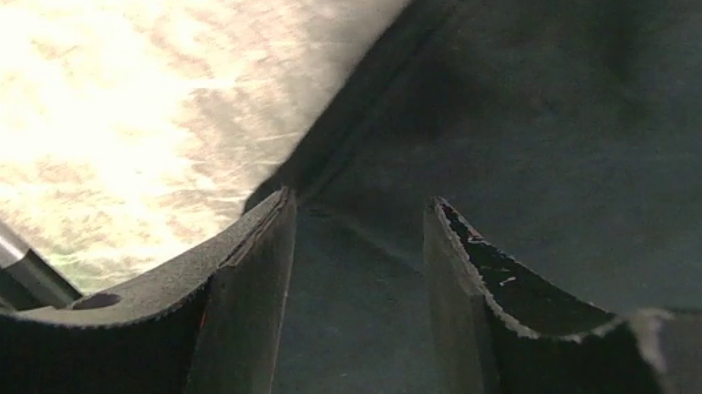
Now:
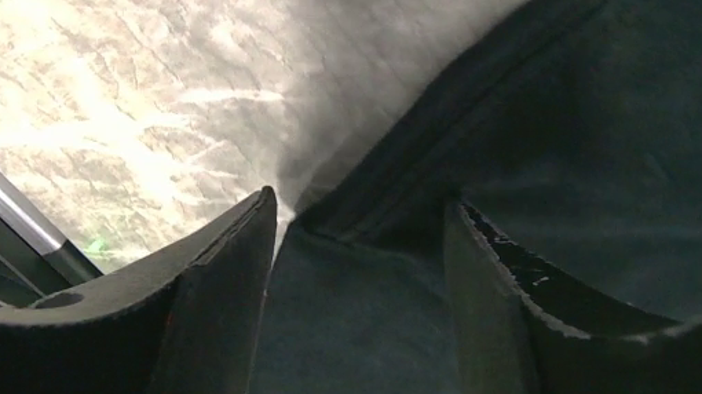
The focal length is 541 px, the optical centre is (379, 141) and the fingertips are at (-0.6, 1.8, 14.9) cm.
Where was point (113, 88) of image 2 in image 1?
[78, 90]
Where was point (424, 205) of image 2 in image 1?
[361, 172]
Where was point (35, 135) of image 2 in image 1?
out of view
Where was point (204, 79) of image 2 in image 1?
[163, 73]
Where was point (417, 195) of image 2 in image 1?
[355, 163]
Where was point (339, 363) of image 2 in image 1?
[300, 335]
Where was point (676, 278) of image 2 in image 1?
[570, 208]
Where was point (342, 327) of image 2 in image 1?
[300, 296]
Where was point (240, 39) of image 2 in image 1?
[194, 34]
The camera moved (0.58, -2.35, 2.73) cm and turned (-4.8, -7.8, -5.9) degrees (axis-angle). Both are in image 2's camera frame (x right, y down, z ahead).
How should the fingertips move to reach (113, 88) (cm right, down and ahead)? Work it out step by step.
Match in image 1: (78, 90)
Lens distortion: small
Without the rotation = (78, 90) rotated by (4.8, 7.8, 5.9) degrees = (173, 23)
Disparity in y = 23 - 88 = -65 px
Pixels from centre = 23 - 141 = -118 px
Depth = (focal length * move down - pixels from centre * move ahead) / disparity = (541 * (-2.35) - (-118) * 2.73) / (-65) = (-1271.35 - (-322.14)) / (-65) = -949.21 / (-65) = 14.6 cm
Right of the camera = (x - centre x) * depth / focal length = (113 - 379) * 14.6 / 541 = -7.2 cm
Down from the camera = (y - centre y) * depth / focal length = (88 - 141) * 14.6 / 541 = -1.4 cm
Offset = (right, down, depth) - fingertips = (-7.2, -1.4, 14.6) - (-0.6, 1.8, 14.9) = (-6.6, -3.2, -0.3) cm
Between the fingers? no
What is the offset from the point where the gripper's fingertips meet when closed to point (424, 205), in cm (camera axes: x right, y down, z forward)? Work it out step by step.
Match in image 1: (361, 172)
Lens distortion: small
Without the rotation = (361, 172) rotated by (4.8, 7.8, 5.9) degrees = (434, 128)
Disparity in y = 128 - 205 = -77 px
Pixels from centre = 128 - 141 = -13 px
Depth = (focal length * move down - pixels from centre * move ahead) / disparity = (541 * (-2.35) - (-13) * 2.73) / (-77) = (-1271.35 - (-35.49)) / (-77) = -1235.86 / (-77) = 16.1 cm
Right of the camera = (x - centre x) * depth / focal length = (424 - 379) * 16.1 / 541 = 1.3 cm
Down from the camera = (y - centre y) * depth / focal length = (205 - 141) * 16.1 / 541 = 1.9 cm
Offset = (right, down, depth) - fingertips = (1.3, 1.9, 16.1) - (-0.6, 1.8, 14.9) = (1.9, 0.1, 1.2) cm
Between the fingers? maybe
